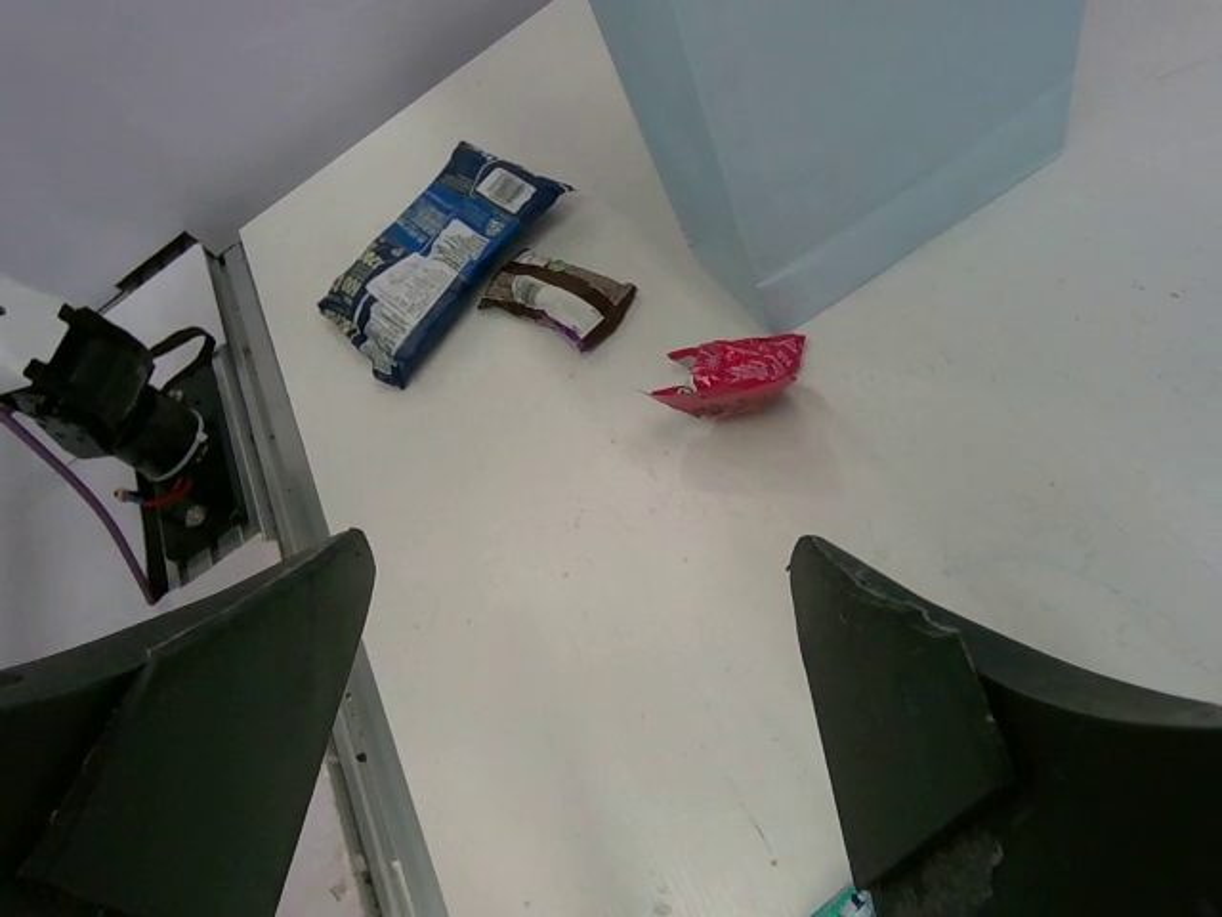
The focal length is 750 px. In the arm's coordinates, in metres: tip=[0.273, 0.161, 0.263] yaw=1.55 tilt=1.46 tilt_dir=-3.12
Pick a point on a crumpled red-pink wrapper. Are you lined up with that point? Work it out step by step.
Crumpled red-pink wrapper: pixel (736, 369)
Going straight down, the gripper lands at: (779, 775)
Error right in the image ≈ 0.004 m
Error up in the image ≈ 0.211 m
Image right, in the arm's axes = (cos(yaw), sin(yaw)) = (cos(1.55), sin(1.55)) = (0.021, 1.000)
Image up, in the arm's axes = (-sin(yaw), cos(yaw)) = (-1.000, 0.021)
Move = error right × image right + error up × image up = 0.004 × (0.021, 1.000) + 0.211 × (-1.000, 0.021) = (-0.211, 0.008) m
New position = tip + move = (0.273, 0.161) + (-0.211, 0.008) = (0.062, 0.169) m
Distance to move = √((-0.211)² + 0.008²) = 0.211 m
Lined up (within 0.02 m)? 0.211 ≥ 0.02, so no
